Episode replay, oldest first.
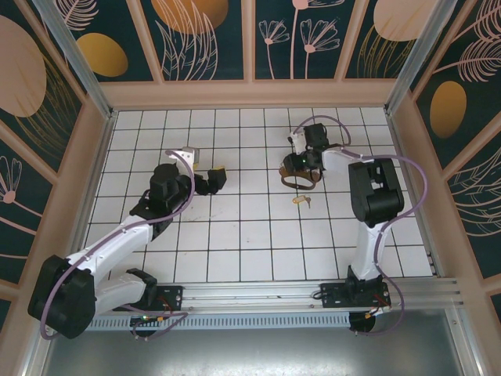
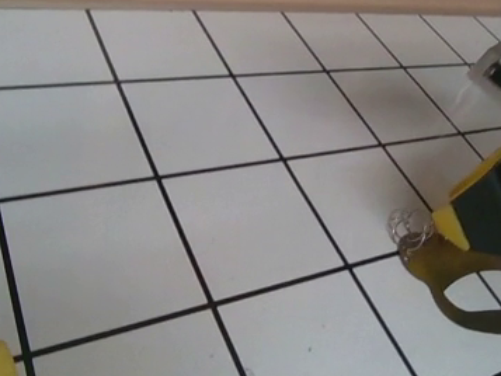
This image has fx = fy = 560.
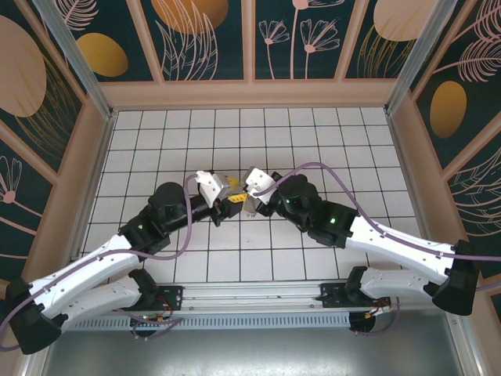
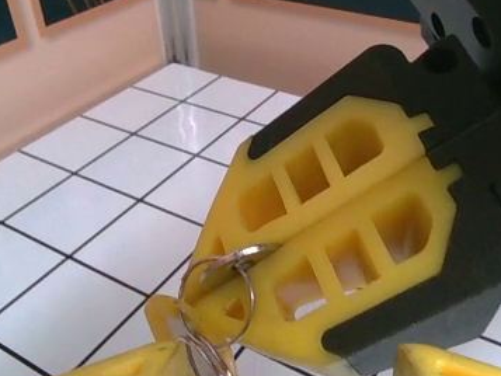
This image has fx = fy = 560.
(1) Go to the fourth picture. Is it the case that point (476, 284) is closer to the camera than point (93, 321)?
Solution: yes
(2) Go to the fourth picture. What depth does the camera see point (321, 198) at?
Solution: 4.3 in
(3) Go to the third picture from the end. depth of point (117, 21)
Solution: 19.0 in
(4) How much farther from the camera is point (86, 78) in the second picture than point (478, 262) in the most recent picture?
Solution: 13.2 in
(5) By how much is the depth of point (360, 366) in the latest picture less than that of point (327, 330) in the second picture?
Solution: 9.0 in
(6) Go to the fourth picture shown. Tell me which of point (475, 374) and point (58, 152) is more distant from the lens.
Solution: point (58, 152)
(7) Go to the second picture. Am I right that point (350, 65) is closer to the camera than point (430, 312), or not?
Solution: no
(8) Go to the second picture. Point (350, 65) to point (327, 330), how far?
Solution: 11.7 in
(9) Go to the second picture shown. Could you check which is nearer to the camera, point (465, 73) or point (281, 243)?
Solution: point (281, 243)
